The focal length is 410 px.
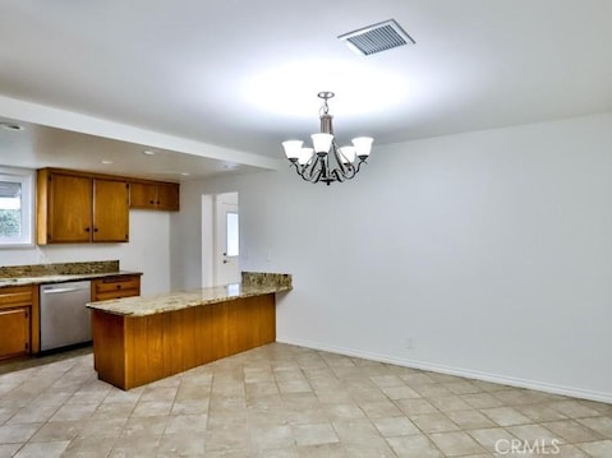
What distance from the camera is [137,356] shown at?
3.62 metres

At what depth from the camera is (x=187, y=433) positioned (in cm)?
275

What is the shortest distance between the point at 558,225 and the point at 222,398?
312 centimetres

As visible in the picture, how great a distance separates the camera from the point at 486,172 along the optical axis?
374 centimetres

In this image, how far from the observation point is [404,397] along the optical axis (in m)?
3.35

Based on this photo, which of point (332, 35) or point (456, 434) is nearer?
point (332, 35)

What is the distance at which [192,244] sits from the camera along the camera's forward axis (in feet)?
20.2

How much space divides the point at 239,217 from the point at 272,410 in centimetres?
282

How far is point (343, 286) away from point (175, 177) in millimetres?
2900

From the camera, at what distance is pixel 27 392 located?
3.49m

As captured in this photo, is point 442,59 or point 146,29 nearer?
point 146,29

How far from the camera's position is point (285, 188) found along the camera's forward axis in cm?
503

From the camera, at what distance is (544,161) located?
346 centimetres

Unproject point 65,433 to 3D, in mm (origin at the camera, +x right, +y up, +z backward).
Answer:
(-1608, -1368, -2755)

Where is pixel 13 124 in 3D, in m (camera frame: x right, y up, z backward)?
(-2.09, 0.75, -2.94)

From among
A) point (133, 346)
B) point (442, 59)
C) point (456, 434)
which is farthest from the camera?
point (133, 346)

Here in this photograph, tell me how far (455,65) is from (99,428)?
128 inches

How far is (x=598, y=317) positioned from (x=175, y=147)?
3915 mm

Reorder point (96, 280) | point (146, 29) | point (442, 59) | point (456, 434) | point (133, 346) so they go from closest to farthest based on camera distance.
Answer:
1. point (146, 29)
2. point (442, 59)
3. point (456, 434)
4. point (133, 346)
5. point (96, 280)

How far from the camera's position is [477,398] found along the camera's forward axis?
331 cm

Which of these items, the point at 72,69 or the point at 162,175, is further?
the point at 162,175

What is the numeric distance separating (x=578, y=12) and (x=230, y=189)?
4.45m

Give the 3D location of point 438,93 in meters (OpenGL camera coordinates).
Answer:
(0.90, 0.91, -2.77)
